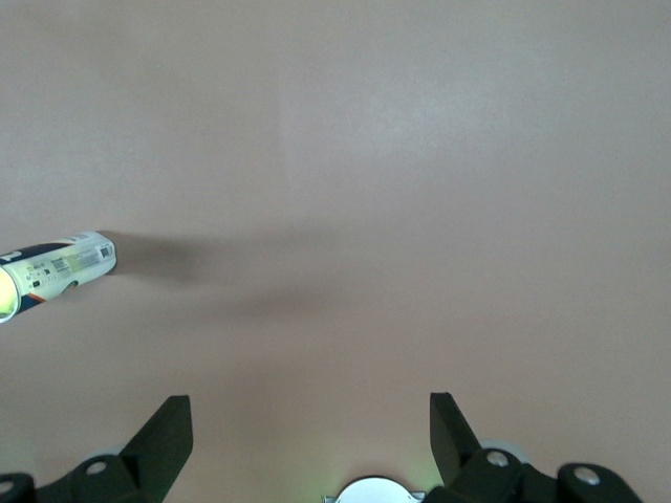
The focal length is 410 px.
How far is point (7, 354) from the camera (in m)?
0.688
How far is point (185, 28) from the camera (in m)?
0.575
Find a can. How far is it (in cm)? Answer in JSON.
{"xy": [62, 267], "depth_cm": 51.4}
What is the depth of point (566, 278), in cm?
63.7
